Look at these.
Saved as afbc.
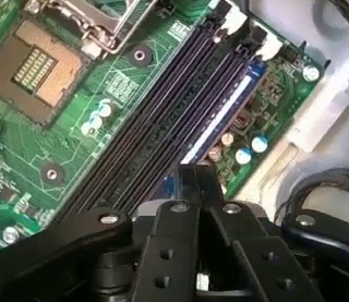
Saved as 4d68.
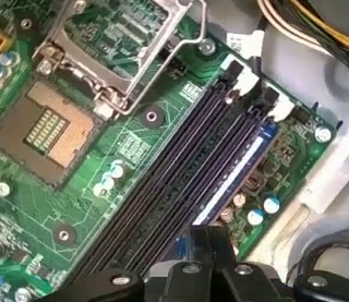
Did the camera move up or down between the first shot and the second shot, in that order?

Up.

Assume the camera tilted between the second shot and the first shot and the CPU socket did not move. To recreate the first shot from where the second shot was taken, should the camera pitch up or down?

Down.

